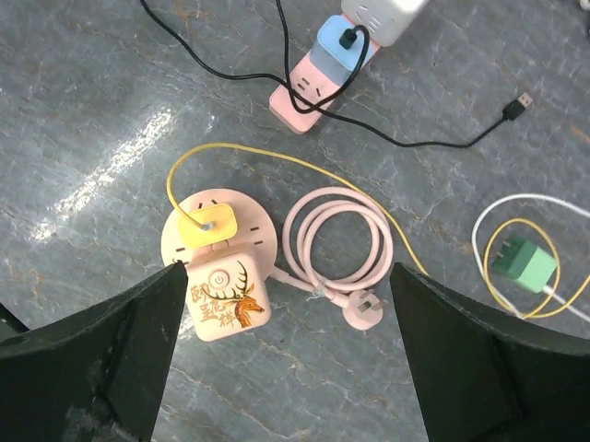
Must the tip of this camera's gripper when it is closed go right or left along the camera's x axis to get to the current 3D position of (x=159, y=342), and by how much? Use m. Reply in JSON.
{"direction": "left", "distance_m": 0.043}

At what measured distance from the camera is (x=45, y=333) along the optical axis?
8.1cm

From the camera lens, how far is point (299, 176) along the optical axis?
0.346 meters

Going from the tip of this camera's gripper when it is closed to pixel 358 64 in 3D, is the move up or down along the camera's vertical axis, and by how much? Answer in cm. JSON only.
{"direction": "up", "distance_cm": 13.6}

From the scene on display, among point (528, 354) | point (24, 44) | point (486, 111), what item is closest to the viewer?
point (528, 354)

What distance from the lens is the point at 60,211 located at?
1.058 feet

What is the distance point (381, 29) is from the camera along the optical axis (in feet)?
0.950

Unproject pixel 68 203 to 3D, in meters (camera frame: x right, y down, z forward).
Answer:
(-0.203, -0.016, 0.323)

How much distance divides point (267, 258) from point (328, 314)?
93mm

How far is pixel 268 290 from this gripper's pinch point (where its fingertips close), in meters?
0.209

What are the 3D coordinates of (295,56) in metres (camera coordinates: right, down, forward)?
(0.002, -0.155, 0.336)

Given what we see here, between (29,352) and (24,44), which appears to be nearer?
(29,352)

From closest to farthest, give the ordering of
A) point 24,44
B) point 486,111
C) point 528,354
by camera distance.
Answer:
point 528,354 < point 24,44 < point 486,111

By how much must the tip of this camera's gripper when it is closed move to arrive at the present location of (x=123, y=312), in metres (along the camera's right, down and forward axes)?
(-0.043, 0.004, -0.053)

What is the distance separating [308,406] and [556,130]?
0.386 m

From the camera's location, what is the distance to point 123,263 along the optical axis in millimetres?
333

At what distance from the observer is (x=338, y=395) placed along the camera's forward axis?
36.9 centimetres

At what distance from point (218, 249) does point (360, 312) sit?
0.466 feet

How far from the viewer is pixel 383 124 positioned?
0.352m

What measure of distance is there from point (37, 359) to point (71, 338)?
0.013 m

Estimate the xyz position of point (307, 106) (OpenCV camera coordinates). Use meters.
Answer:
(0.012, -0.101, 0.314)

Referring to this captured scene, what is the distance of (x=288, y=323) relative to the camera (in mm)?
356

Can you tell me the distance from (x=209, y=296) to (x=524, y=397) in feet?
0.718

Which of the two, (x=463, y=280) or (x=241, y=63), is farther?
(x=463, y=280)

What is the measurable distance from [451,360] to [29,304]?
36.7 centimetres

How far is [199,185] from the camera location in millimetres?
336
